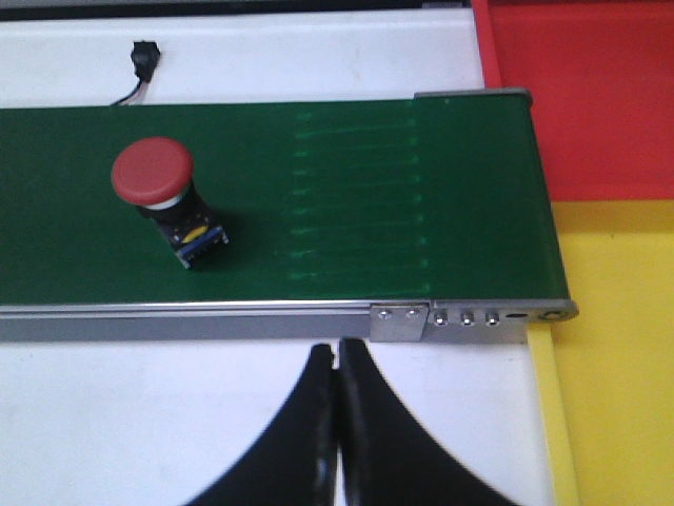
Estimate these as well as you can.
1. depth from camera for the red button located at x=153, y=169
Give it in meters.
Roughly 0.25 meters from the viewpoint.
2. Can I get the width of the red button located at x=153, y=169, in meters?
Approximately 0.04 meters.
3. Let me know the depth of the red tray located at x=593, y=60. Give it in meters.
Looks like 0.46 meters.
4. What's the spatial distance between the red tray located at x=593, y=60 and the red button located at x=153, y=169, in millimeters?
Roughly 393 millimeters in a straight line.
